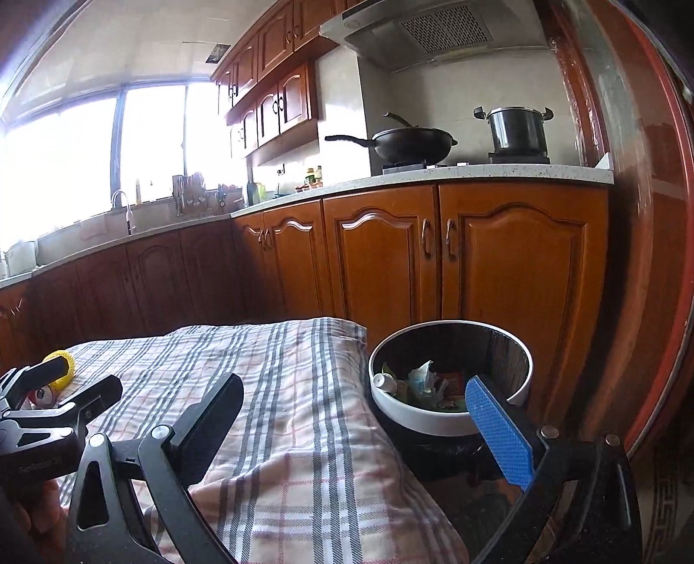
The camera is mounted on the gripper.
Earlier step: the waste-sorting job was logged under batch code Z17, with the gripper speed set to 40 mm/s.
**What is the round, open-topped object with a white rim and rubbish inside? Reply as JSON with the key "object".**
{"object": "trash bin"}

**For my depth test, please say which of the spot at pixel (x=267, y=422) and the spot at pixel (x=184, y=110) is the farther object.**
The spot at pixel (x=184, y=110).

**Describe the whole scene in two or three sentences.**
This is a kitchen with glossy brown wooden cabinets, a long counter and bright windows on the left. A wok and a pot sit below a range hood, and a cloth-covered surface stands in the foreground beside an open bin. Black gripper jaws reach into the view from the bottom and the left.

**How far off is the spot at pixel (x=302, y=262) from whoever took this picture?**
113.4 cm.

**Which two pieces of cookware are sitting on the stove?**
A wok and a pot

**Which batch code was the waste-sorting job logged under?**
Z17

